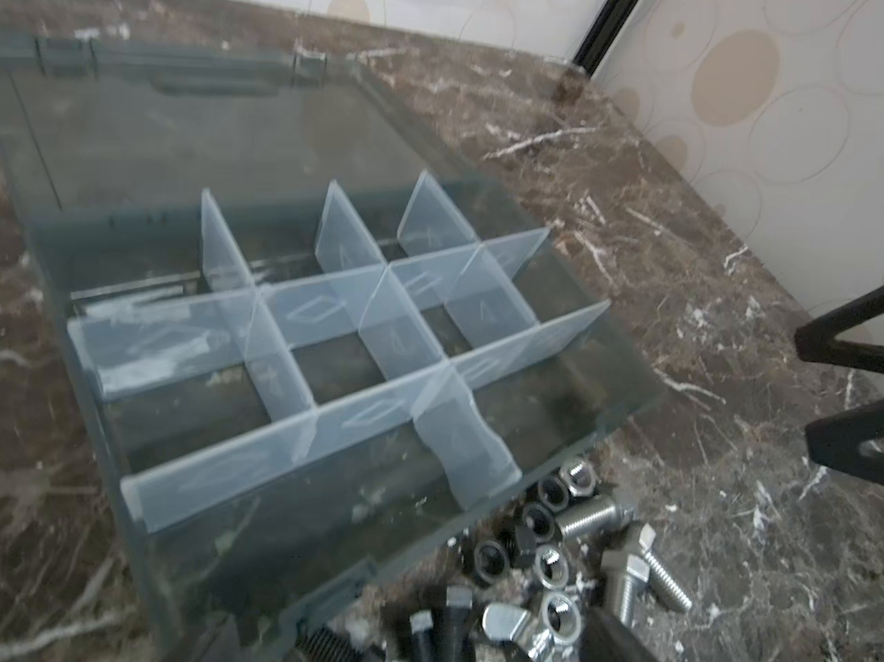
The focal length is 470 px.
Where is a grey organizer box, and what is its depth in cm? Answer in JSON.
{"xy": [343, 351], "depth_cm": 28.4}
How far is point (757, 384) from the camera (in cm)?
43.0
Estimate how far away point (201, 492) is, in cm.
19.2
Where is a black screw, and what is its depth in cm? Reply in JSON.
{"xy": [421, 622], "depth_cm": 20.4}
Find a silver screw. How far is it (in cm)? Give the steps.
Location: (671, 593)
Opposite edges: (633, 526), (680, 612)
Apparent size = √((680 − 633)² + (612 − 526)²) = 98 px
True size ≈ 5.3 cm
Distance from the camera = focal length × true size / apparent size = 470 × 5.3 / 98 = 25.4 cm
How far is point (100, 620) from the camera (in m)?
0.18
